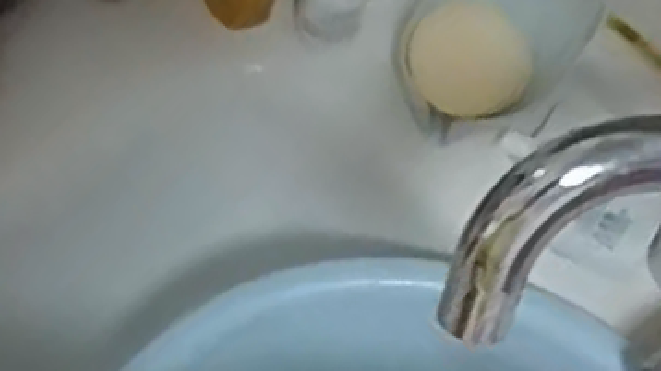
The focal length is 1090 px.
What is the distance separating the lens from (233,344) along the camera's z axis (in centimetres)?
53.2

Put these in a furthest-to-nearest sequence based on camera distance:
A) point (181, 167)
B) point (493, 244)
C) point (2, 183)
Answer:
point (181, 167), point (2, 183), point (493, 244)

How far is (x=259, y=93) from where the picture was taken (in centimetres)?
59.7

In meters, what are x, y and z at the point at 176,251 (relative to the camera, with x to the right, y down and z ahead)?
(-0.086, 0.037, 0.603)

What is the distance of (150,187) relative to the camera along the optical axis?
0.587 meters

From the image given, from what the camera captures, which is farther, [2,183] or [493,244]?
[2,183]

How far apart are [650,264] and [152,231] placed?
0.832ft

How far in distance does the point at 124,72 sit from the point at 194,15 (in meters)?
0.050

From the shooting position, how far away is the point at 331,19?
561 mm

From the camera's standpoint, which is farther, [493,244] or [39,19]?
[39,19]

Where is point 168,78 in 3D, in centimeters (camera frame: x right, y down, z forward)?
(-8.7, -5.7, 58.1)

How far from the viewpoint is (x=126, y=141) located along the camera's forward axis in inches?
22.60

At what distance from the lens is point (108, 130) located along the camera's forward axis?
1.865ft

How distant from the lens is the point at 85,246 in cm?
57.1

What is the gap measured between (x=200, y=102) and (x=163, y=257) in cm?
8.9

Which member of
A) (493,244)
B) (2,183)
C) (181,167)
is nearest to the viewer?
(493,244)

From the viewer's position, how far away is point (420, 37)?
56.0cm

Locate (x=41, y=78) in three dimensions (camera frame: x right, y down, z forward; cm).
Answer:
(-14.9, -5.6, 55.2)

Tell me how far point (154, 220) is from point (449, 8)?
0.192m

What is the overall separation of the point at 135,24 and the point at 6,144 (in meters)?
0.097

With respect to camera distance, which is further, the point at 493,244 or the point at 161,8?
the point at 161,8

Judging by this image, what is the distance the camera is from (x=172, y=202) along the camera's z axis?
59.6cm

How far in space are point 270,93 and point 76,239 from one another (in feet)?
0.432
